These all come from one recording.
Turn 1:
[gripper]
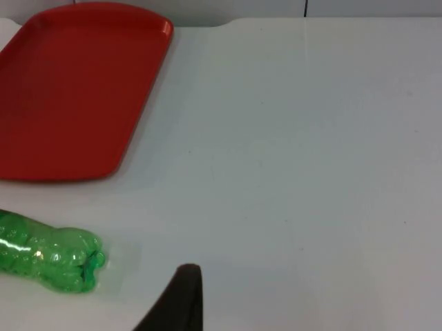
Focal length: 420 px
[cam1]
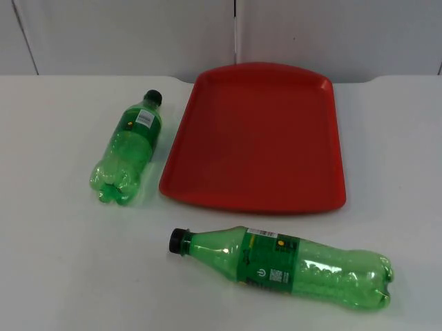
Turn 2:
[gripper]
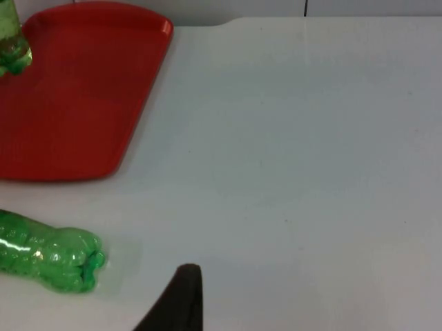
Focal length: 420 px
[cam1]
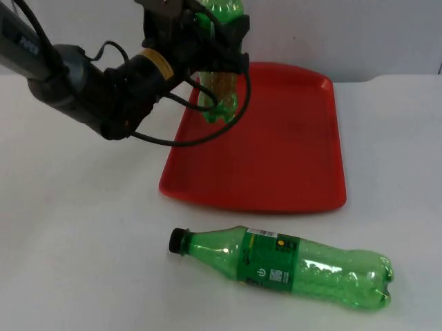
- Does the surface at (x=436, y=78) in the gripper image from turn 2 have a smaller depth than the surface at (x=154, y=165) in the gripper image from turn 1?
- No.
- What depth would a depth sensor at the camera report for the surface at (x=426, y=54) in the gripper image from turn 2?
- 63.7 cm.
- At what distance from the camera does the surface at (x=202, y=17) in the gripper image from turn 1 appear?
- 73.3 cm.
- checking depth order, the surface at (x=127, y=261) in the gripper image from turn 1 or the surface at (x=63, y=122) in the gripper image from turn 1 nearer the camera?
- The surface at (x=127, y=261) in the gripper image from turn 1.
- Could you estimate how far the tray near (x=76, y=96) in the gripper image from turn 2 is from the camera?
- 60.4 cm.
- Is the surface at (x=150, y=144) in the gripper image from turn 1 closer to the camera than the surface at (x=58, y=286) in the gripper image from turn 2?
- No.
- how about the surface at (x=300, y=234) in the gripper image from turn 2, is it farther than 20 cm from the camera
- Yes.
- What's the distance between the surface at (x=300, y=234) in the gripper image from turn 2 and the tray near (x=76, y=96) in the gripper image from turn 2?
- 37.5 cm.
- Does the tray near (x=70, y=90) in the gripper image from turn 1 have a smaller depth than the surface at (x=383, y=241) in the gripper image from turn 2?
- No.
